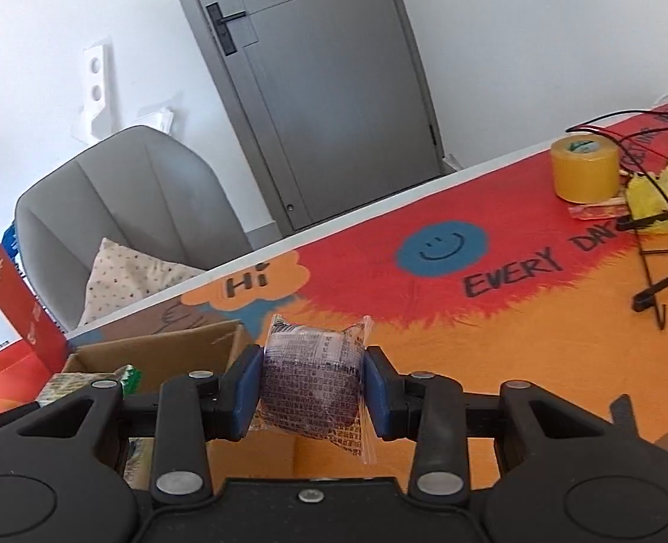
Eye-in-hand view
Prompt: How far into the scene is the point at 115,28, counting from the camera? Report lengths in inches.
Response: 55.4

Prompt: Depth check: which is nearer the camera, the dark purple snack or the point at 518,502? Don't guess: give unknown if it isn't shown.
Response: point at 518,502

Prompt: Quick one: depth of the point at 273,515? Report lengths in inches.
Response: 2.1

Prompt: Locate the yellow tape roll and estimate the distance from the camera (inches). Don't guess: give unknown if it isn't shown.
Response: 583,169, 14.9 inches

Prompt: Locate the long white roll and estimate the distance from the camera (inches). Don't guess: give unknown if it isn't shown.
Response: unknown

